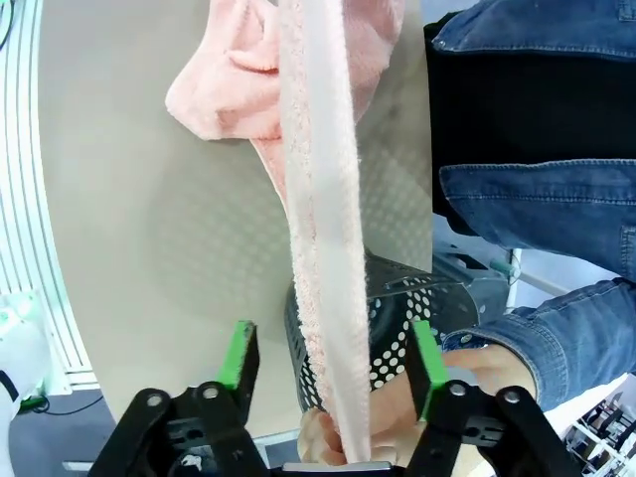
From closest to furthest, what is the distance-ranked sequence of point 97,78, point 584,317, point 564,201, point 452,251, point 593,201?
1. point 584,317
2. point 593,201
3. point 564,201
4. point 97,78
5. point 452,251

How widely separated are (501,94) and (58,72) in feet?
1.957

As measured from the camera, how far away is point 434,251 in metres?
1.579

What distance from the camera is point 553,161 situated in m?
0.341

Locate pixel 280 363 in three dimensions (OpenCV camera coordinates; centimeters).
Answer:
(-6.3, 19.3, 56.7)

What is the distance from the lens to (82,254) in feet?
1.435

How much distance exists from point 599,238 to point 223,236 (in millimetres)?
479

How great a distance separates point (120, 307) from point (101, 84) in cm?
32.0

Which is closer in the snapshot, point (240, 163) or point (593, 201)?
point (593, 201)

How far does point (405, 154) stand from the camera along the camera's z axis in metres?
0.539

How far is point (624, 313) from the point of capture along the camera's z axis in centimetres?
26.9

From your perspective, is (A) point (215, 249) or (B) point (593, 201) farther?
(A) point (215, 249)

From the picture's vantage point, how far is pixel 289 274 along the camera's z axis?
0.534 meters

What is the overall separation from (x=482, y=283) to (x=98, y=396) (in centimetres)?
187.0

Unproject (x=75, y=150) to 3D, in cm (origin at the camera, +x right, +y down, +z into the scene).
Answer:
(-33.5, -13.0, 40.2)

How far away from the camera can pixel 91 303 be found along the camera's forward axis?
456 mm

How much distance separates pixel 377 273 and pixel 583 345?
23.5 cm

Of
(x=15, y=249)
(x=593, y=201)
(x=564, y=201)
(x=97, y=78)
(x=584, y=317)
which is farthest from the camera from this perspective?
(x=15, y=249)

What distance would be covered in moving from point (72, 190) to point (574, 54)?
64.3cm

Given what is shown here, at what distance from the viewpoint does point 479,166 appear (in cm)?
44.7

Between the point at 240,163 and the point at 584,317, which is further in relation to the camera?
the point at 240,163

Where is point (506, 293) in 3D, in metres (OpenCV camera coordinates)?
(0.779, 0.201, 1.349)

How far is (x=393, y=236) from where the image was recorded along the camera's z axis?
0.567 m
